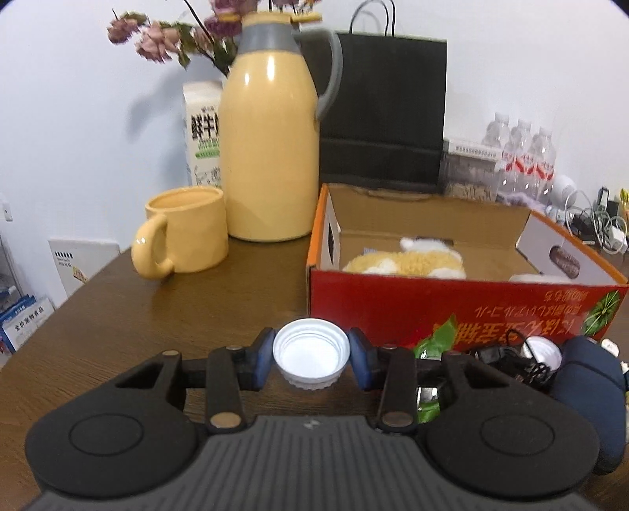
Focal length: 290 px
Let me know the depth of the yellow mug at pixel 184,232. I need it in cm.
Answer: around 28.5 centimetres
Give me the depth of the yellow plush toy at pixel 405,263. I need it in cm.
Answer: around 20.7 centimetres
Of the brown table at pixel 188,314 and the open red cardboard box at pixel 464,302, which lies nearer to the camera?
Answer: the open red cardboard box
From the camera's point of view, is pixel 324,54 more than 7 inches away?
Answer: yes
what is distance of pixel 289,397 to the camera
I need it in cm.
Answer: around 17.5 centimetres
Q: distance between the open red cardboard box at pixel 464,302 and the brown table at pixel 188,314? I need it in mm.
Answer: around 225 millimetres
